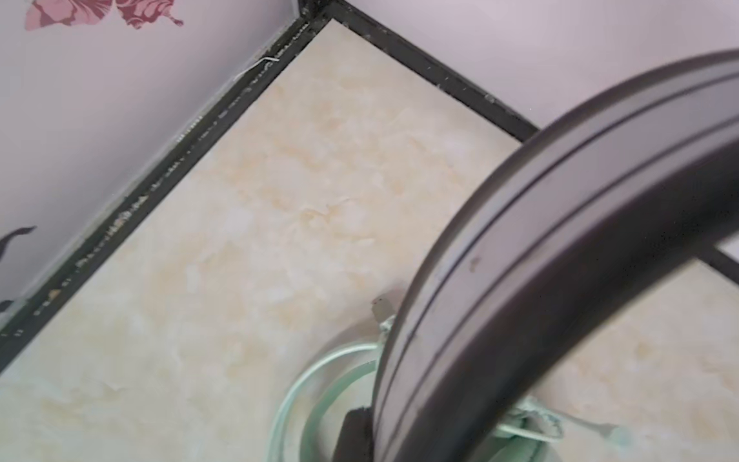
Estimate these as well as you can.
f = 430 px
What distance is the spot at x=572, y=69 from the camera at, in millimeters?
It's 426 mm away.
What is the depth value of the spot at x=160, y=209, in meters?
0.447 m, roughly.
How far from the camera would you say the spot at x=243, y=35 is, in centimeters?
Depth: 50.7 cm.
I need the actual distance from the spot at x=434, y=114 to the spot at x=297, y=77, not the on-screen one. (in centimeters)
It's about 16.5 cm.
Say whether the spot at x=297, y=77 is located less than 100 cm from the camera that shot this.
yes
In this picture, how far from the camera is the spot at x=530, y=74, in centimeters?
Roughly 46.0 cm.
